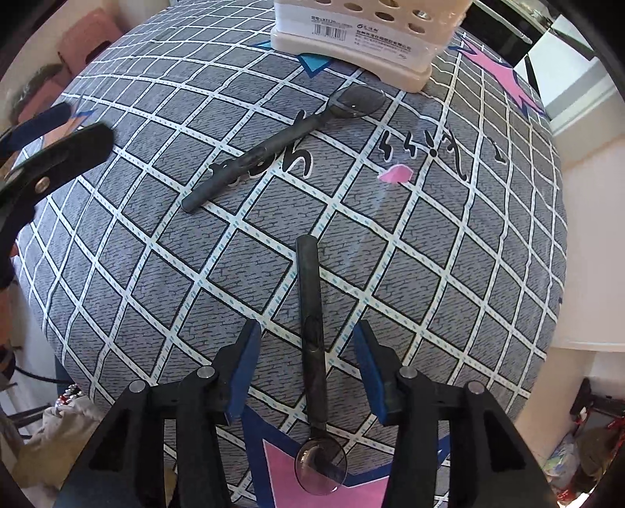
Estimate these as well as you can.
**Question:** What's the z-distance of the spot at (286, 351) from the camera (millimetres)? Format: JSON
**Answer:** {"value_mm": 120}

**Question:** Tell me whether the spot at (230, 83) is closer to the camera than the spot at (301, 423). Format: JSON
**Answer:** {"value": false}

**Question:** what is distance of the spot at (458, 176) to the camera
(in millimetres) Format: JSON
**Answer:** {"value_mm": 141}

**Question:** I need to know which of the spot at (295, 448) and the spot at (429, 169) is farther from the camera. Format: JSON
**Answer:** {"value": "spot at (429, 169)"}

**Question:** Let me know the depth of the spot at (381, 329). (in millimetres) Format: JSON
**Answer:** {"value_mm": 124}

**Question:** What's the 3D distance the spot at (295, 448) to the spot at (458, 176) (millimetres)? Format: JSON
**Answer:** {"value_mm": 211}

